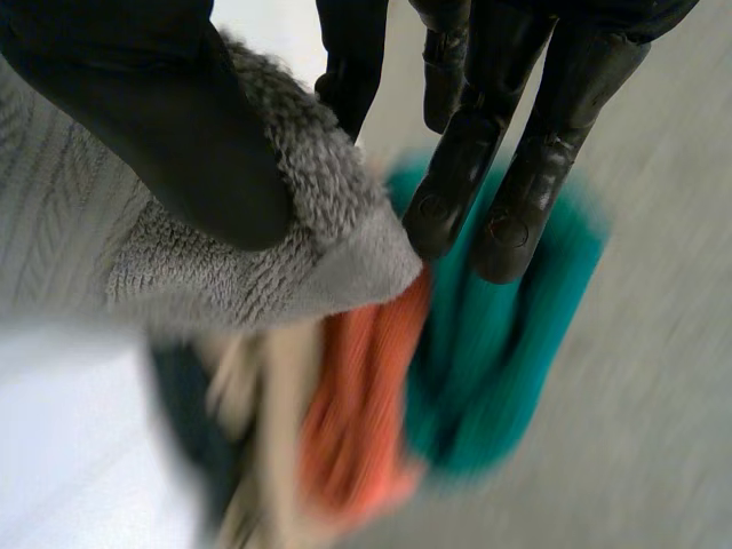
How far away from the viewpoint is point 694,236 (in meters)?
0.549

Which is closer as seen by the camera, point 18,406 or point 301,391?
point 18,406

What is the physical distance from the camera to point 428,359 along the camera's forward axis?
226mm

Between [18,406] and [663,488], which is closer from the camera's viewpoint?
[18,406]

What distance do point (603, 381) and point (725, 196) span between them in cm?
28.4

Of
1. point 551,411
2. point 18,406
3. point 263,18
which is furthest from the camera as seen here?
point 551,411

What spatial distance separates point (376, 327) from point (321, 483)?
9.8 centimetres

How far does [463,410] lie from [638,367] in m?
0.527

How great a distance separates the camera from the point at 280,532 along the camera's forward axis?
0.825 feet

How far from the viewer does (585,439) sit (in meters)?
0.677

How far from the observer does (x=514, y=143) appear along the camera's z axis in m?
0.583

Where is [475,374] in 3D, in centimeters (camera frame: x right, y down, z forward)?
(5.3, 4.9, 21.2)

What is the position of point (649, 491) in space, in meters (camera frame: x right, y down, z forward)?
(0.429, 0.330, 0.668)

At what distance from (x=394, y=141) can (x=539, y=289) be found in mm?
483

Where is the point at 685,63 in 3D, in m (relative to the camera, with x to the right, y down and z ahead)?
(0.364, -0.233, 0.502)

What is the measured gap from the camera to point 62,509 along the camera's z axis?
205mm

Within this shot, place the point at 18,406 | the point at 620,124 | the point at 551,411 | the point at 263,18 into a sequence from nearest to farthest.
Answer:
the point at 18,406 < the point at 263,18 < the point at 620,124 < the point at 551,411

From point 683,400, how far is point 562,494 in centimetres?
24.2

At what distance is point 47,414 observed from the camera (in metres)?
0.202

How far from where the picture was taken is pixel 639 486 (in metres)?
0.670

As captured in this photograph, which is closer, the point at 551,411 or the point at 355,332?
the point at 355,332

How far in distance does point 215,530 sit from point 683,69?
2.106 ft

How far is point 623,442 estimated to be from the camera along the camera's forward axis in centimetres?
65.7
